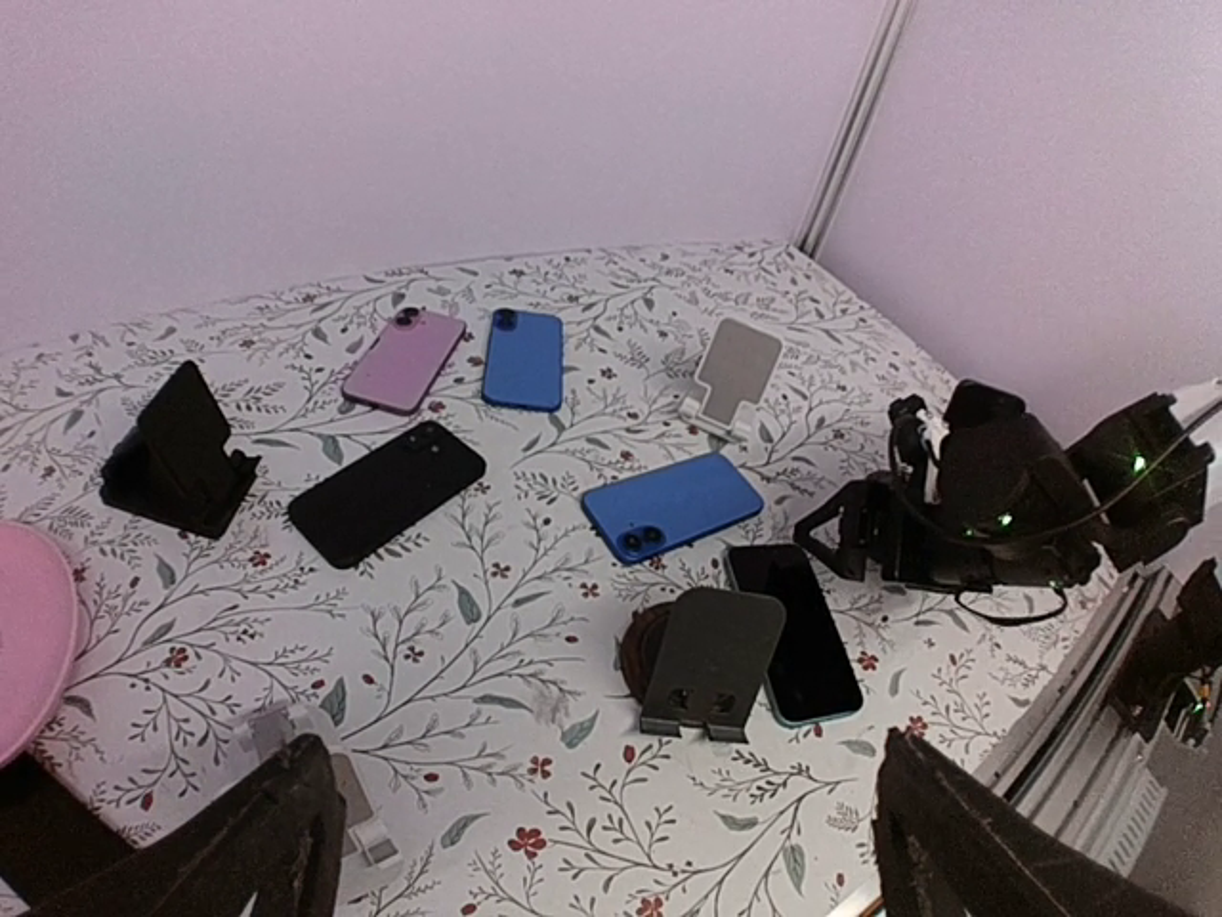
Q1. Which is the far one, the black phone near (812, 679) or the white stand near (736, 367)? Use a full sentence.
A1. Measured from the camera, the farther of the black phone near (812, 679) and the white stand near (736, 367) is the white stand.

